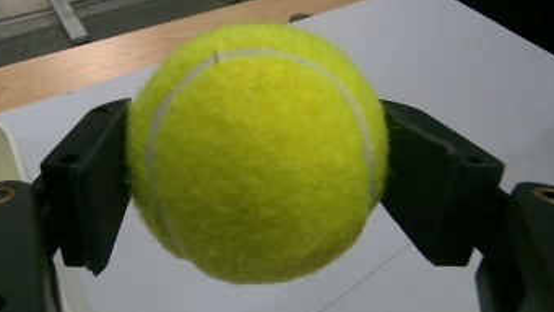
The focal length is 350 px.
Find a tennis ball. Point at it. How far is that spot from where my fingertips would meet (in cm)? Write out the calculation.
Where the fingertips would meet: at (244, 139), depth: about 10.8 cm
Tennis ball: at (255, 134), depth: about 7.6 cm
Forward = object depth - fingertip depth = 7.6 - 10.8 = -3.2 cm
Right of the fingertips: about 0.1 cm
Down from the fingertips: about 0.0 cm
Straight-line distance = sqrt(forward^2 + right^2 + down^2) = sqrt((-3.2)^2 + 0.1^2 + 0.0^2) = 3.2 cm
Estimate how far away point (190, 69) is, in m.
0.08
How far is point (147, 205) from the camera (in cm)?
9.1
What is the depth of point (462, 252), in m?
0.08
